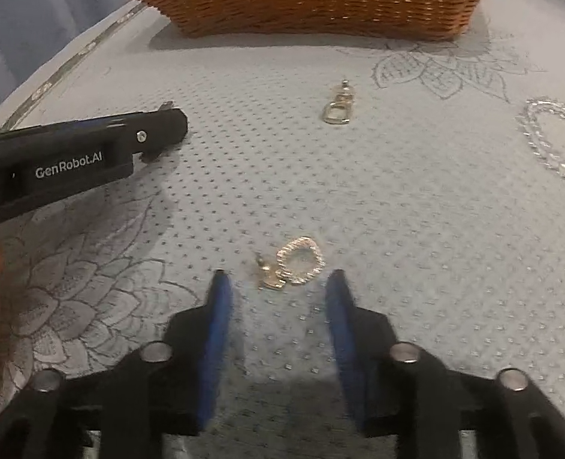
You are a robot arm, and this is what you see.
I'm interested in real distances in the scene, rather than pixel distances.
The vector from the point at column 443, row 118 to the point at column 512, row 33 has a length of fifteen centimetres.
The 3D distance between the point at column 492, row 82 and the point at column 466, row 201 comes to ten centimetres.
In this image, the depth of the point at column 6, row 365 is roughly thirteen centimetres.
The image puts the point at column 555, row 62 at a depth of twenty centimetres.
